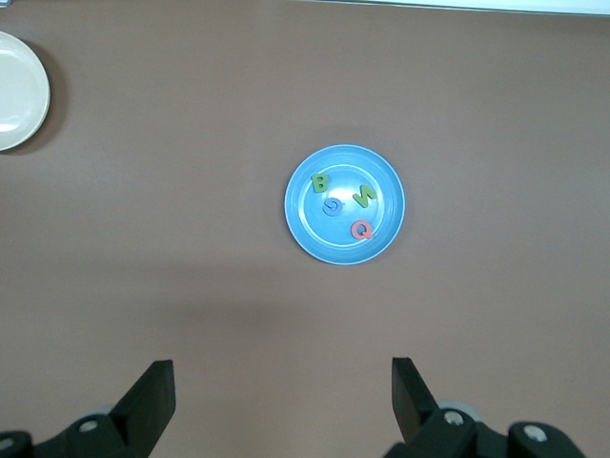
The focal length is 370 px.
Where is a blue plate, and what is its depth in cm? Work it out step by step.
Pixel: (344, 202)
Edges: (285, 205), (405, 205)
Size in the image = 405 - 285 = 120 px
Physical size ≈ 19.8 cm
Distance from the camera = focal length * physical size / size in the image = 370 * 19.8 / 120 = 61.0 cm
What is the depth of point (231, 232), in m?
0.632
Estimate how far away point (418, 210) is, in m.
0.628
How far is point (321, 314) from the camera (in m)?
0.634
